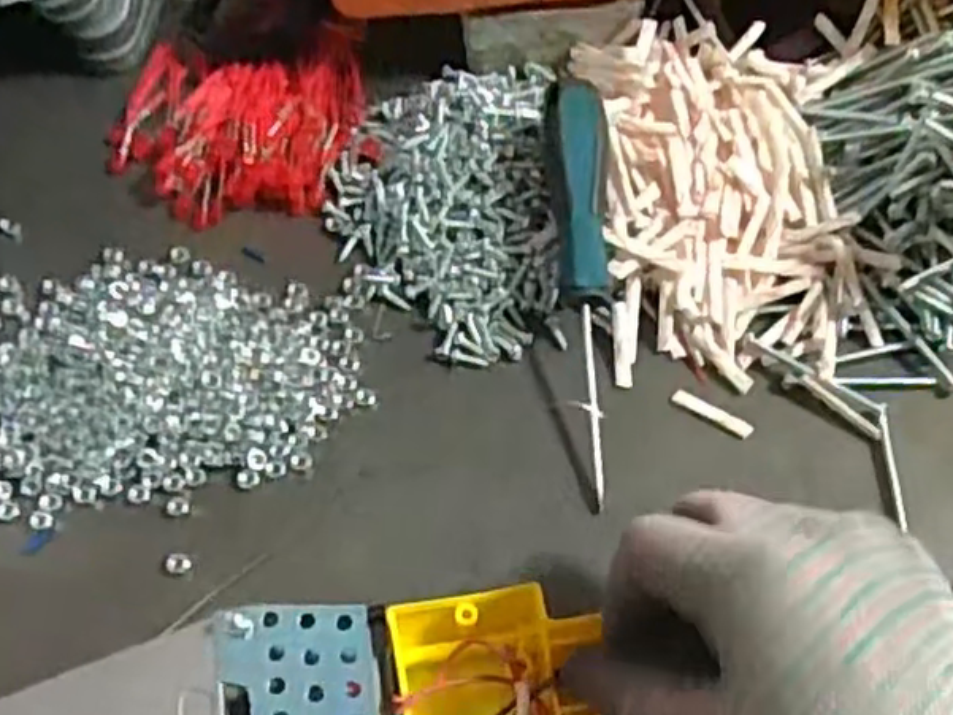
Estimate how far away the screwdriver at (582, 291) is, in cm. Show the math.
Edge pixels: (582, 80), (596, 513)
Real size across the line of sight ≈ 15.6 cm
Size in the image = √((596 - 582)² + (513 - 80)²) = 433 px
Focal length ≈ 990 px
Distance = focal length × real size / size in the image = 990 × 15.6 / 433 = 35.7 cm
